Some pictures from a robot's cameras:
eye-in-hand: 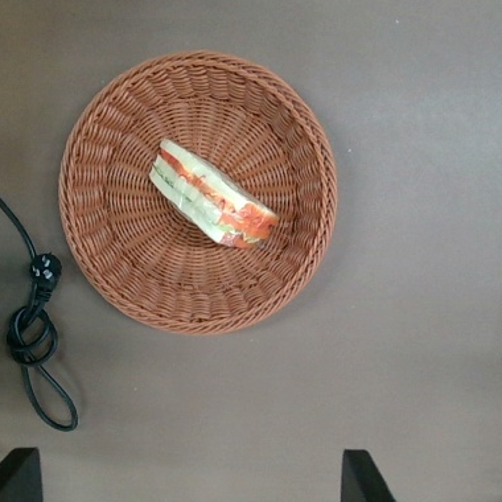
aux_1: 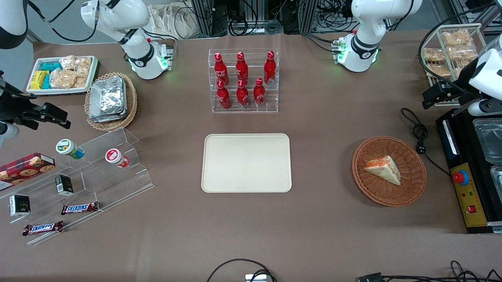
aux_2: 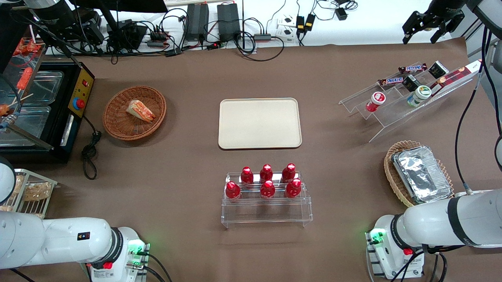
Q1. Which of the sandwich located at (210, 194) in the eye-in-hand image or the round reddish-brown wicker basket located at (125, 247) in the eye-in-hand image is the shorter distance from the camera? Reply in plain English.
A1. The sandwich is closer to the camera.

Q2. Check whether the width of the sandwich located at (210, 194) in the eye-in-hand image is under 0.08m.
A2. Yes

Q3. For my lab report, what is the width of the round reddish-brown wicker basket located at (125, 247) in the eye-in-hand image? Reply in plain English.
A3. I'd say 0.291m.

